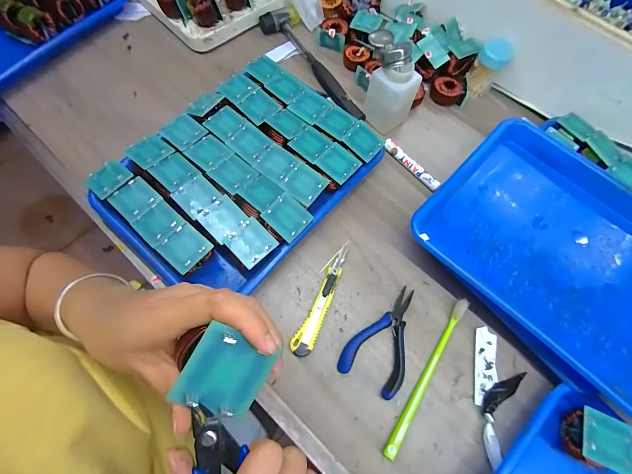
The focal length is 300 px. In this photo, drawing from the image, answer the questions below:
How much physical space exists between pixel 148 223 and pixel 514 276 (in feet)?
1.425

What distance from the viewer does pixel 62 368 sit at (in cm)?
22.8

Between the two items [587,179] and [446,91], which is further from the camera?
[446,91]

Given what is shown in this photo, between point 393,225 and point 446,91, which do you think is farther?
point 446,91

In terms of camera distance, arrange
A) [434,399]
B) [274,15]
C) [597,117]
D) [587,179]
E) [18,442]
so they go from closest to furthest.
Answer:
1. [18,442]
2. [434,399]
3. [587,179]
4. [597,117]
5. [274,15]

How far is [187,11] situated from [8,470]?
1.957 feet

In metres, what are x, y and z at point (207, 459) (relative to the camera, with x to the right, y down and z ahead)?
(-0.055, 0.114, 0.153)

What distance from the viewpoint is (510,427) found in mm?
325

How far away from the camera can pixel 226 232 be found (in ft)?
1.115

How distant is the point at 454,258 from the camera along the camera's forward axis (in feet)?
1.179

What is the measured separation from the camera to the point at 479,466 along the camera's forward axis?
12.20 inches

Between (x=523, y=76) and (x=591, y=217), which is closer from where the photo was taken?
(x=591, y=217)

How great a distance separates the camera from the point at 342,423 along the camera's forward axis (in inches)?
12.52

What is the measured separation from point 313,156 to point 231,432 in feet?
1.019

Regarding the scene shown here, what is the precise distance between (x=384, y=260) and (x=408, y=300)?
2.31 inches

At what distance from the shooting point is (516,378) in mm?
340

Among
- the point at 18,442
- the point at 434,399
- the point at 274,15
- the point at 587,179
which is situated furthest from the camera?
the point at 274,15

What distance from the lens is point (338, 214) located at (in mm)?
411

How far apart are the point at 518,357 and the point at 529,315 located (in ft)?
0.189

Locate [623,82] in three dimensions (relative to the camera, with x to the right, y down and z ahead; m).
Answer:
(0.416, -0.209, 0.404)

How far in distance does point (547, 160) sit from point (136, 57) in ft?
2.182

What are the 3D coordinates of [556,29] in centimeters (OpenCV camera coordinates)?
(33.2, -28.6, 41.2)

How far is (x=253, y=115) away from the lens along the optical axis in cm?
41.2
